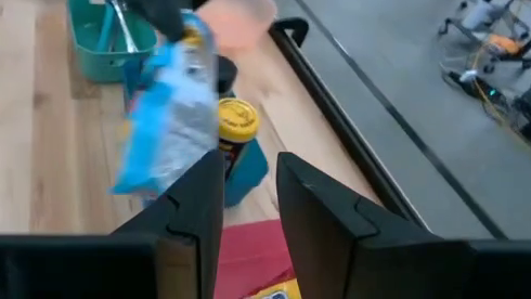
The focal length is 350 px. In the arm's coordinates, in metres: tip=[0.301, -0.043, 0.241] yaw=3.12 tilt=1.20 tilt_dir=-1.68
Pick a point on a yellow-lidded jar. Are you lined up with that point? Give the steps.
Yellow-lidded jar: pixel (238, 119)
Where the gripper would land if it went straight down: below the image
Offset right in the image ≈ 0.040 m
Offset up in the image ≈ 0.168 m
Image right, in the arm's axes = (cos(yaw), sin(yaw)) = (cos(3.12), sin(3.12)) = (-1.000, 0.022)
Image up, in the arm's axes = (-sin(yaw), cos(yaw)) = (-0.022, -1.000)
Move = offset right * image right + offset up * image up = 0.040 * (-1.000, 0.022) + 0.168 * (-0.022, -1.000) = (-0.044, -0.167) m
Target = tip + move = (0.301, -0.043) + (-0.044, -0.167) = (0.257, -0.210) m
Distance to move = sqrt((-0.044)^2 + (-0.167)^2) = 0.173 m
Lined up (within 0.02 m)? 0.173 >= 0.02, so no
